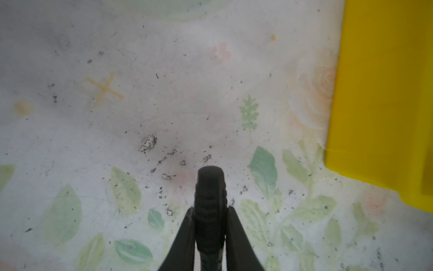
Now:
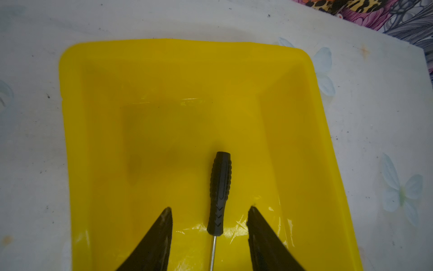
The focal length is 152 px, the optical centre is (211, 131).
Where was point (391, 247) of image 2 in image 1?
out of view
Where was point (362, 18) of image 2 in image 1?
out of view
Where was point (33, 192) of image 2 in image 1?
[287, 14]
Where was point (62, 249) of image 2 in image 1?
[296, 63]
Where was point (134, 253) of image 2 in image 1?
on the gripper
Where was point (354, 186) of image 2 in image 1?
out of view
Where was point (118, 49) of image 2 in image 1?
out of view
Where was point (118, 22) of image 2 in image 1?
out of view
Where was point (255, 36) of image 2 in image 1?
out of view
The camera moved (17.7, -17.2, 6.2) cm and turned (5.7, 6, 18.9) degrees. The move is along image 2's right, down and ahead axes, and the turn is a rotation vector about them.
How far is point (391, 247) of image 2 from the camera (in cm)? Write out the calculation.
Same point in image 1: out of view, so can't triangulate
Depth by eye ≈ 22.2 cm
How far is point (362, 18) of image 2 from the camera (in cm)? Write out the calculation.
Same point in image 1: out of view, so can't triangulate
Depth by eye ≈ 30.5 cm
